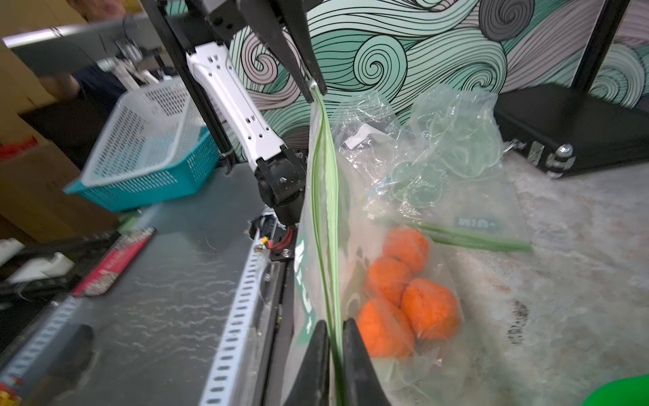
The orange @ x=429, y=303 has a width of six centimetres.
